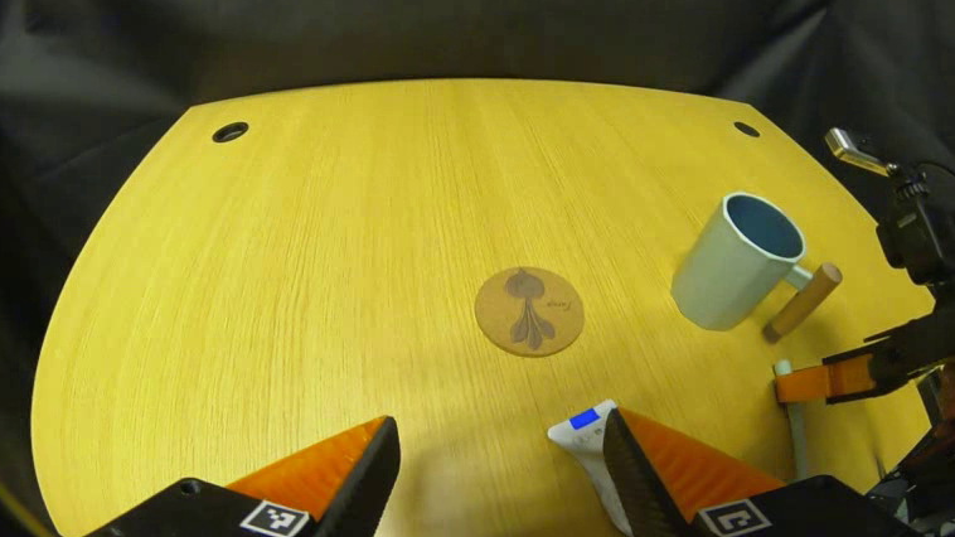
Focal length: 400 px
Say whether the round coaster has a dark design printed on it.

Yes, it does

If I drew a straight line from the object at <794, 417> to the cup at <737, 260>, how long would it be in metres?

0.14 metres

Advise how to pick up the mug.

Grip it by its handle and keep it upright while lifting.

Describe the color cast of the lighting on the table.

Warm and yellowish

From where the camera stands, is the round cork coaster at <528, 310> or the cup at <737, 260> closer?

the cup

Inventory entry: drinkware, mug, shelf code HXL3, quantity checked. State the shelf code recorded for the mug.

HXL3

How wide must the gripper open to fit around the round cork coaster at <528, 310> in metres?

0.07 metres

